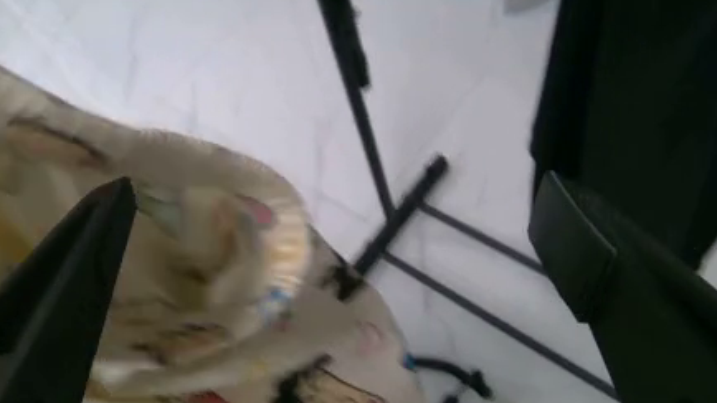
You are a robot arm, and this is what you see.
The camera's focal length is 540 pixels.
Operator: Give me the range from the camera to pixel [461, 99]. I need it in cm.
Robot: 136.4cm.
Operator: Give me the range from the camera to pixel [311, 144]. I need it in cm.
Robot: 138.0cm.
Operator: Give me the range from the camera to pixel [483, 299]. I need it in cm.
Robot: 110.5cm.
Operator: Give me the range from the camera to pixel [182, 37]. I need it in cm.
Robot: 170.2cm.
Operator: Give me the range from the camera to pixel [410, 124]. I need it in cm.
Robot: 135.1cm.
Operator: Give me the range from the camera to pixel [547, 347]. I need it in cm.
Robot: 103.6cm.
